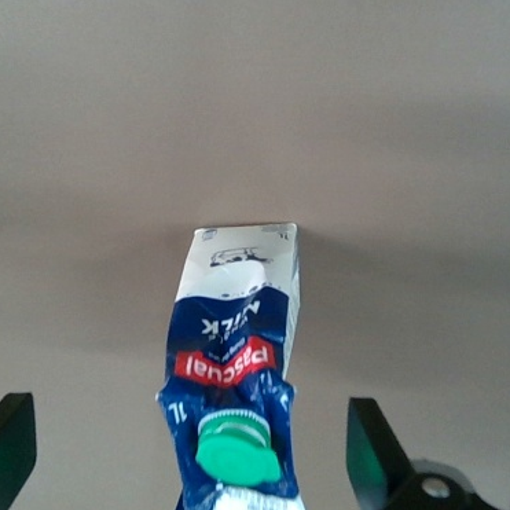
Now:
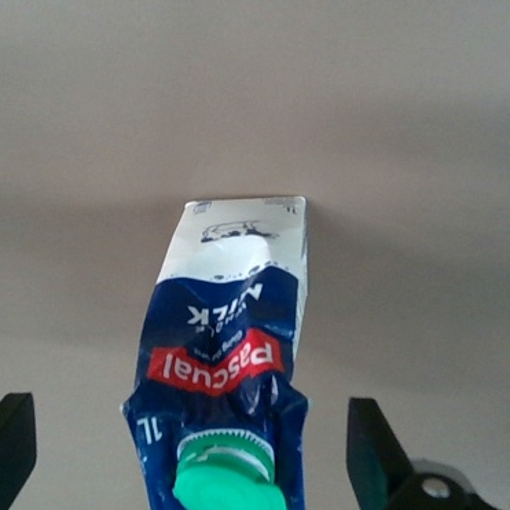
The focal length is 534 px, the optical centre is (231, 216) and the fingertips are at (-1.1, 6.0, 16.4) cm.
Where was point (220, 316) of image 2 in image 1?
[227, 327]
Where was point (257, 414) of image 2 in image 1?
[257, 399]
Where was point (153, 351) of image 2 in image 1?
[177, 354]
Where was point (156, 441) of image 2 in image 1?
[182, 421]
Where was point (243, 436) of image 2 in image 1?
[247, 415]
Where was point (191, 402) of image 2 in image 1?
[208, 392]
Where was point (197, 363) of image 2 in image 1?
[211, 363]
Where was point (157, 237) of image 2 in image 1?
[172, 260]
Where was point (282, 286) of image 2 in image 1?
[275, 302]
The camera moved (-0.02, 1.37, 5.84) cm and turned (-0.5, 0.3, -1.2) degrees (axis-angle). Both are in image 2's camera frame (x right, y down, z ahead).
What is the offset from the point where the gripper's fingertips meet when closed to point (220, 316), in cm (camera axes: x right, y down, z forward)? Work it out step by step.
In image 1: (227, 327)
Lens distortion: small
Without the rotation = (227, 327) rotated by (0.5, -0.3, 1.2) degrees = (222, 322)
Disparity in y = 322 − 316 = 6 px, too small to triangulate
Estimated depth ≈ 20.4 cm
Right of the camera = (x − centre x) × depth ÷ focal length = (220 − 231) × 20.4 ÷ 534 = -0.4 cm
Down from the camera = (y − centre y) × depth ÷ focal length = (316 − 216) × 20.4 ÷ 534 = 3.8 cm
Offset = (right, down, depth) − fingertips = (-0.4, 3.8, 20.4) − (-1.1, 6.0, 16.4) = (0.7, -2.2, 4.0) cm
Between the fingers? no
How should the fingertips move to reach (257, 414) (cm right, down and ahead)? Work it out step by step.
In image 1: (257, 399)
Lens distortion: small
Without the rotation = (257, 399) rotated by (0.5, -0.3, 1.2) degrees = (250, 394)
Disparity in y = 394 − 414 = -20 px
Pixels from centre = 394 − 216 = 178 px
Depth = (focal length × move down − pixels from centre × move ahead) ÷ disparity = (534 × 1.37 − 178 × 5.84) ÷ (-20) = (731.58 − 1039.52) ÷ (-20) = -307.94 ÷ (-20) = 15.4 cm
Right of the camera = (x − centre x) × depth ÷ focal length = (257 − 231) × 15.4 ÷ 534 = 0.7 cm
Down from the camera = (y − centre y) × depth ÷ focal length = (414 − 216) × 15.4 ÷ 534 = 5.7 cm
Offset = (right, down, depth) − fingertips = (0.7, 5.7, 15.4) − (-1.1, 6.0, 16.4) = (1.8, -0.3, -1.0) cm
Between the fingers? yes
